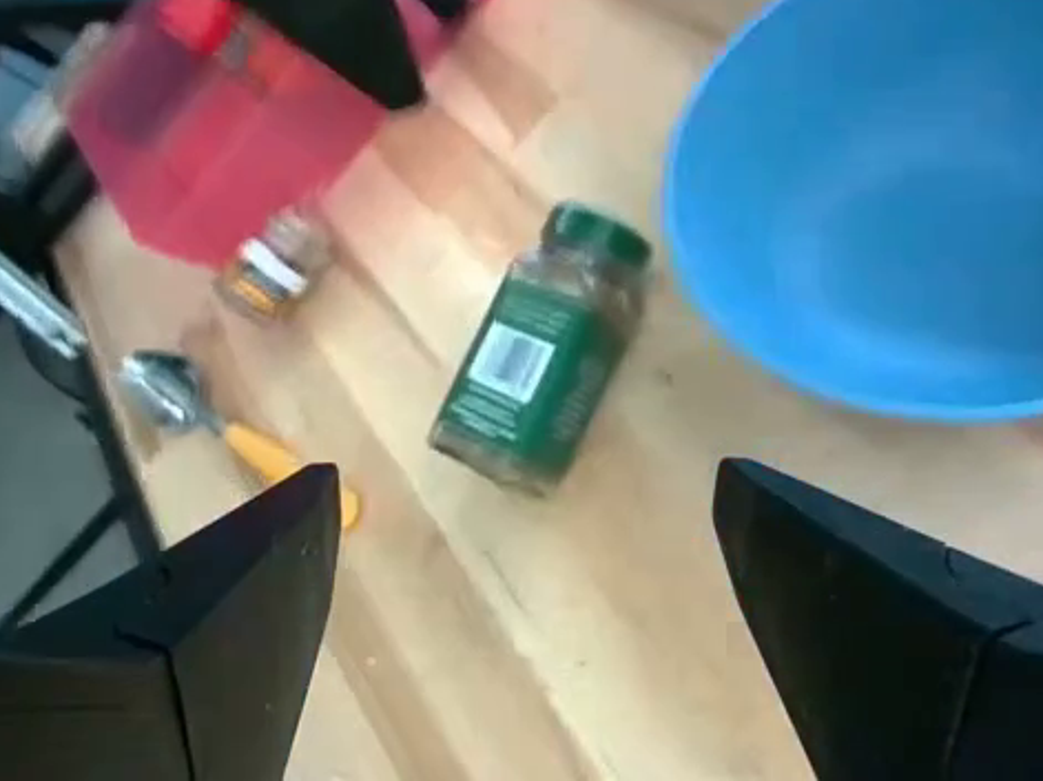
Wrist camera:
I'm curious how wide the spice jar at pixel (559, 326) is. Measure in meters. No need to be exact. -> 0.05 meters.
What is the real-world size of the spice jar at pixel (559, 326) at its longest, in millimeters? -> 105 millimeters.
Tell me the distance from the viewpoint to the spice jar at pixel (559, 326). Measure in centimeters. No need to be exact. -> 27 centimeters.
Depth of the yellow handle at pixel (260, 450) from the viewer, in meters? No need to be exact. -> 0.37 meters.
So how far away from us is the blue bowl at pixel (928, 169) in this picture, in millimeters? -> 247 millimeters.
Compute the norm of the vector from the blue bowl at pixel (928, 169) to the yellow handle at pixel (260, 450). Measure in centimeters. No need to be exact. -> 31 centimeters.
